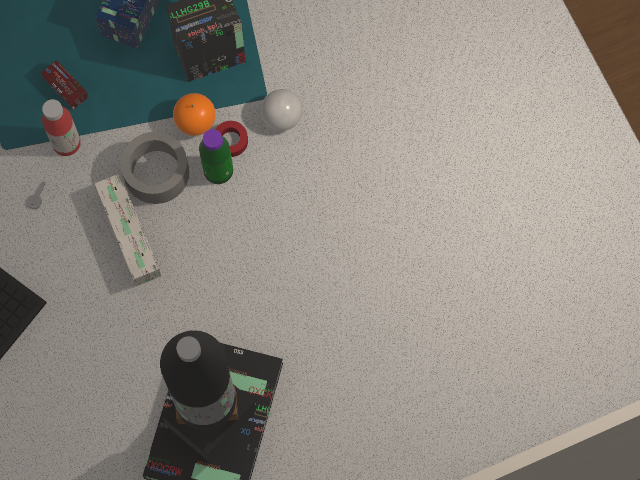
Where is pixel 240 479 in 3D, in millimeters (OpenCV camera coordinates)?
(-119, 358, 2486)

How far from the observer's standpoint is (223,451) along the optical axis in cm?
250.0

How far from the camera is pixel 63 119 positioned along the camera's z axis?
2568mm

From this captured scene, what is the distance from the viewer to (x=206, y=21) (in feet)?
8.462

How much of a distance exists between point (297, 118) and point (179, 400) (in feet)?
1.958

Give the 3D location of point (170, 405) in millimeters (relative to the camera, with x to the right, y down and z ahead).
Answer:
(-227, 251, 2522)

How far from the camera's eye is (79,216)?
2.645m

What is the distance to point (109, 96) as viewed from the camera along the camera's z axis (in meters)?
2.709

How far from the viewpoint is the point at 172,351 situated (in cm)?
216.6

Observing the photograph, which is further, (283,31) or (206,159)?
(283,31)

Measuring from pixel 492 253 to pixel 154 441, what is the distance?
1.983 feet

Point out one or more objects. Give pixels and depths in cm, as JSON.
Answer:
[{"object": "bottle", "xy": [198, 379], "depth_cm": 216.5}]

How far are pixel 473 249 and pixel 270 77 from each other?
0.438 meters

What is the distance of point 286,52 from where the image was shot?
2.731 metres

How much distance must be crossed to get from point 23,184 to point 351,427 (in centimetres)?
65.6

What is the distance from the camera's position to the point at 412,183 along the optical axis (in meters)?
2.659
